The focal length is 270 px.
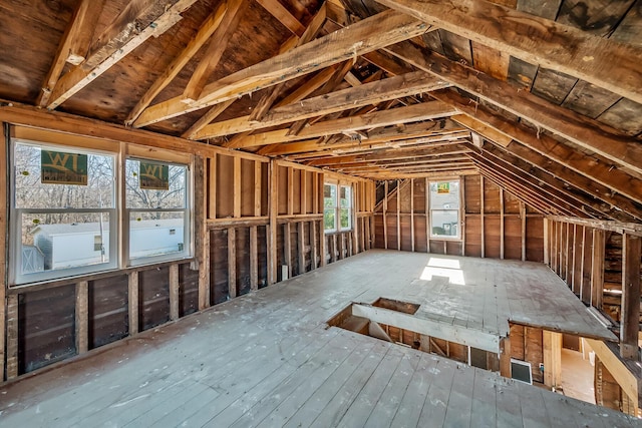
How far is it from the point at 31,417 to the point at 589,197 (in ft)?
16.7

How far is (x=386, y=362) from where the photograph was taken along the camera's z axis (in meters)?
2.46

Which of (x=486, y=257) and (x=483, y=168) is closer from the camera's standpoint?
(x=483, y=168)

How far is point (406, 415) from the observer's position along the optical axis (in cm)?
185

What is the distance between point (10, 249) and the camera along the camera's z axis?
235 cm

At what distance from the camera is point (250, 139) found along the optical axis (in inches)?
154

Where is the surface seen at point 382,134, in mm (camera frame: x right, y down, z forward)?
(803, -1031, 3514)

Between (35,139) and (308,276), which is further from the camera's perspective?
(308,276)

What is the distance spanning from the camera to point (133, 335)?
301cm

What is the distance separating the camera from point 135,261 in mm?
3146

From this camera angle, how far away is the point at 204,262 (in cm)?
382

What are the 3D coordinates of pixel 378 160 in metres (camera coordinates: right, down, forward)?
(1.15, -1.06, 5.36)

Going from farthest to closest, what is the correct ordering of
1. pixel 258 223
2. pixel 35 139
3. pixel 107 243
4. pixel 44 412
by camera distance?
1. pixel 258 223
2. pixel 107 243
3. pixel 35 139
4. pixel 44 412

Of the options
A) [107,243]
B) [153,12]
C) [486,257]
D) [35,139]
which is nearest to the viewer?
[153,12]

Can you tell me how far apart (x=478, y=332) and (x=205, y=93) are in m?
3.55

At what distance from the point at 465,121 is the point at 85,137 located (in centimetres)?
379

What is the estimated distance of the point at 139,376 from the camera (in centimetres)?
226

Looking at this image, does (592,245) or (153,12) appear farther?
(592,245)

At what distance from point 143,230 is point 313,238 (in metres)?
3.52

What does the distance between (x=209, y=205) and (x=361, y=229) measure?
5487 millimetres

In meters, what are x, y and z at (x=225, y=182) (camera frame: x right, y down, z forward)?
(-1.50, -0.49, 4.23)

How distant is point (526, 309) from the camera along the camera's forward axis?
12.1ft

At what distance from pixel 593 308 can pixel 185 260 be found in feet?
18.1
